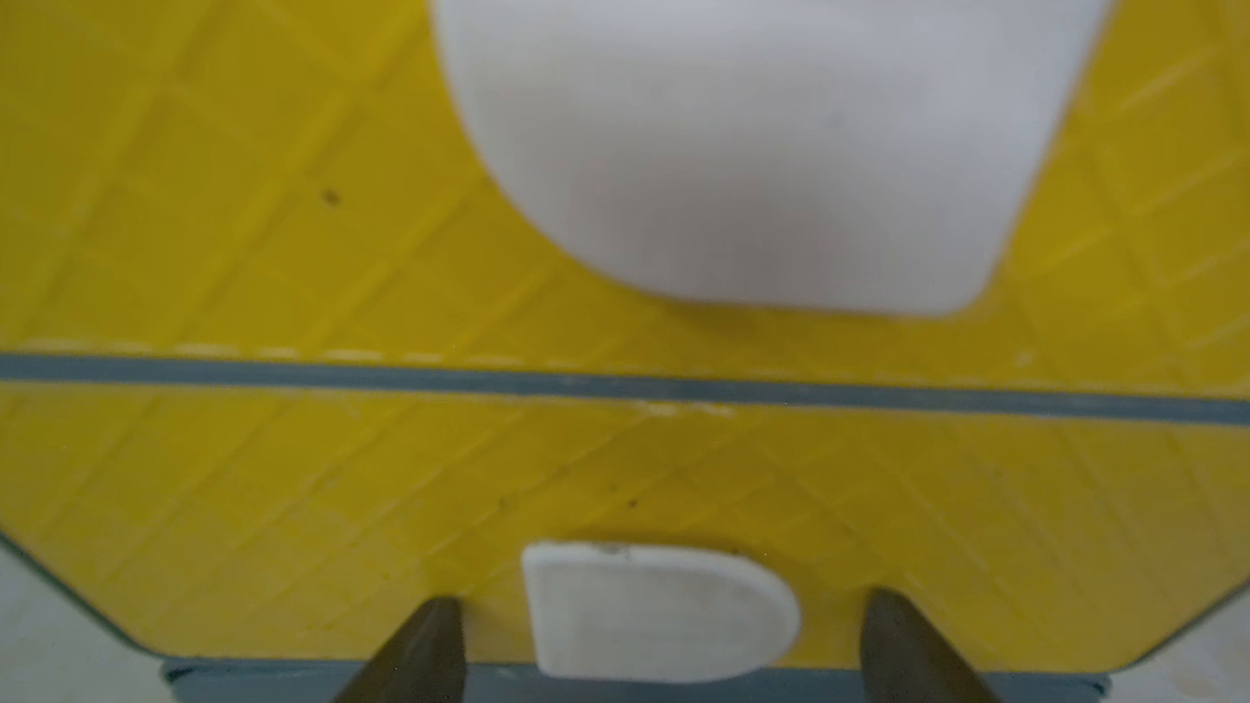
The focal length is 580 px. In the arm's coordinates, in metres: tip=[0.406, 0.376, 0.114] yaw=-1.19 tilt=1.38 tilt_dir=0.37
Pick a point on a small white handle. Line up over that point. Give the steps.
Small white handle: at (660, 615)
Spot straight below the gripper: (672, 608)
Offset right in the image ≈ -0.001 m
Offset up in the image ≈ -0.004 m
Image right, in the arm's axes = (cos(yaw), sin(yaw)) = (cos(-1.19), sin(-1.19)) = (0.372, -0.928)
Image up, in the arm's axes = (-sin(yaw), cos(yaw)) = (0.928, 0.372)
Move = offset right × image right + offset up × image up = -0.001 × (0.372, -0.928) + (-0.004) × (0.928, 0.372) = (-0.004, -0.001) m
Goal = tip + move = (0.406, 0.376) + (-0.004, -0.001) = (0.402, 0.375) m
Length of the move = √((-0.004)² + (-0.001)²) = 0.004 m
Already lined up (within 0.02 m)? 0.004 < 0.02, so yes
